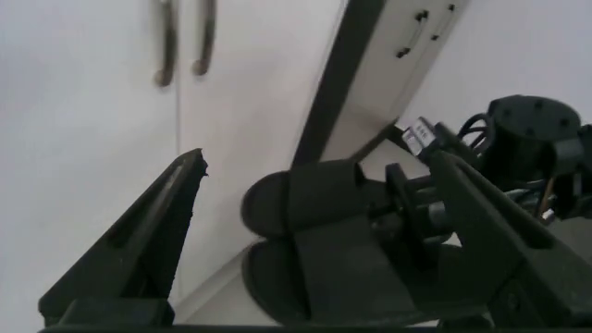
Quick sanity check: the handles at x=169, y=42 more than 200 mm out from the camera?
Yes
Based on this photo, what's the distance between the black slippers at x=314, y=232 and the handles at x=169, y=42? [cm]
Approx. 23.6 cm
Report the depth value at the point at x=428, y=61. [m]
Approx. 1.438 m
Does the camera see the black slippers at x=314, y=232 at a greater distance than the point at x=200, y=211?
No
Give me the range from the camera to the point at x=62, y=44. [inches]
Approx. 8.9 in
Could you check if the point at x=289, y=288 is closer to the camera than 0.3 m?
Yes
